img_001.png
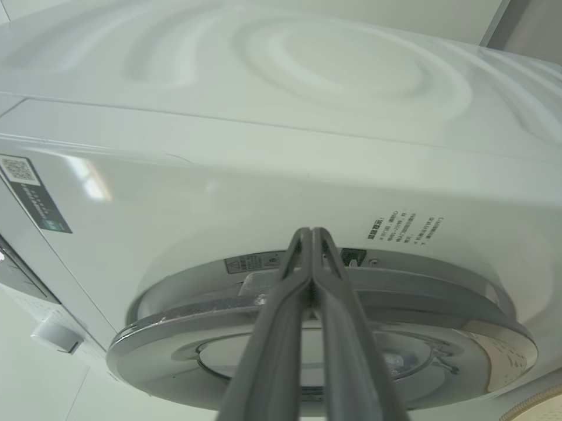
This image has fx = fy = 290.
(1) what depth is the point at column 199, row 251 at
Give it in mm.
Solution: 193
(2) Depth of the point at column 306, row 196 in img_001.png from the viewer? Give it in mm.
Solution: 158
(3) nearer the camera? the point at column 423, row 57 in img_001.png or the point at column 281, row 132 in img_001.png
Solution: point at column 281, row 132 in img_001.png
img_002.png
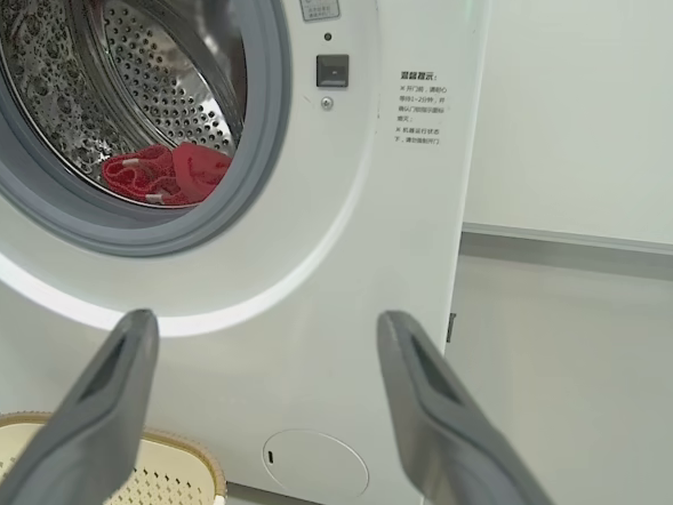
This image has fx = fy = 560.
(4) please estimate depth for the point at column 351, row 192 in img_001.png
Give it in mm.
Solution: 155
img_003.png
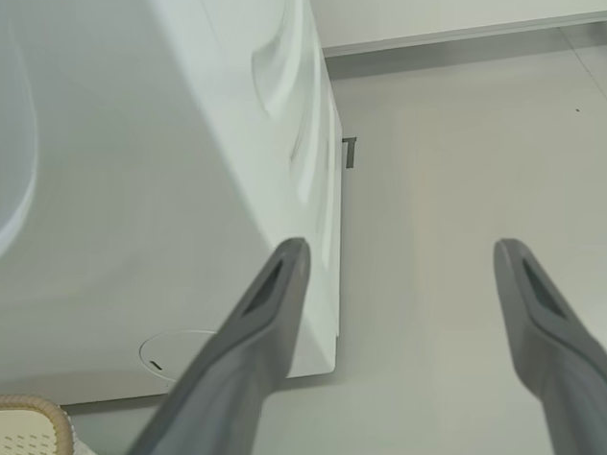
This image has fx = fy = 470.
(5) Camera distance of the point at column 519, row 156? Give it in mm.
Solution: 656
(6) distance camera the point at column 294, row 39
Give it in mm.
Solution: 534
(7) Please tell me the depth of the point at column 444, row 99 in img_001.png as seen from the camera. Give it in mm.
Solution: 234
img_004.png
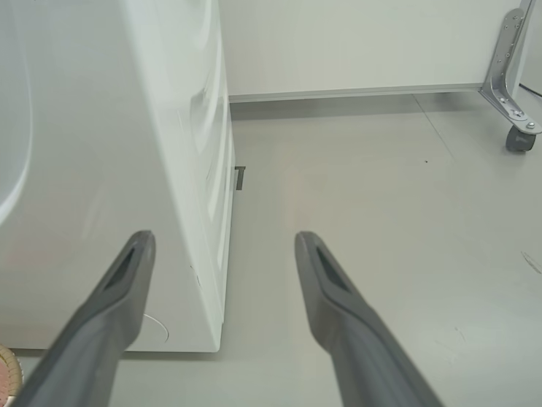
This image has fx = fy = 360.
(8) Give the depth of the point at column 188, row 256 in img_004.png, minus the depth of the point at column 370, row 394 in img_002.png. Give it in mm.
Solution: -173
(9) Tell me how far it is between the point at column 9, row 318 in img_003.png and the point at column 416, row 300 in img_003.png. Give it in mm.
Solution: 379
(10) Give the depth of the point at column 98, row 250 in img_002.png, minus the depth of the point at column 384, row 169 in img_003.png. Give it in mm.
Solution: -233
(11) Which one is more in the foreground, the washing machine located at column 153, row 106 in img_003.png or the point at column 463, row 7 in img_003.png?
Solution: washing machine located at column 153, row 106 in img_003.png
